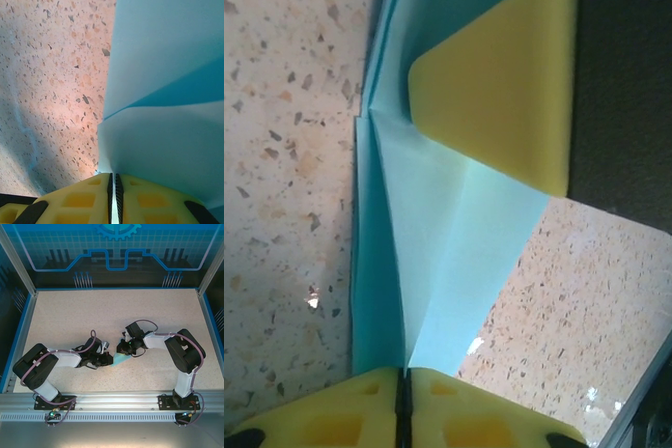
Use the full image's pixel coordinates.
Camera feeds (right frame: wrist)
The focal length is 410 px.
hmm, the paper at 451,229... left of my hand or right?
Right.
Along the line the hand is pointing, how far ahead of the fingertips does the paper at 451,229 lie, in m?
0.034 m.
